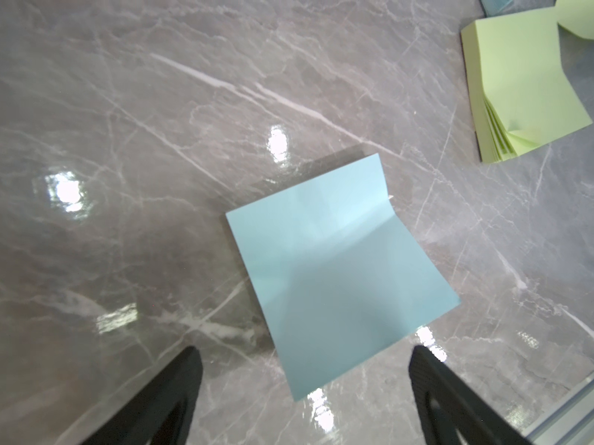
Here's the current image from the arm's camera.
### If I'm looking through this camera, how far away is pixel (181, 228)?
10.8 cm.

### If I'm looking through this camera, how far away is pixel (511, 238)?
17.1 cm.

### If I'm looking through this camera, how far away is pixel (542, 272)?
18.5 cm.

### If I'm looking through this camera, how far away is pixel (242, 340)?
12.0 cm.

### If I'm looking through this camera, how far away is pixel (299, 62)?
11.6 cm.

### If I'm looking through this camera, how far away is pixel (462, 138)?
15.0 cm.

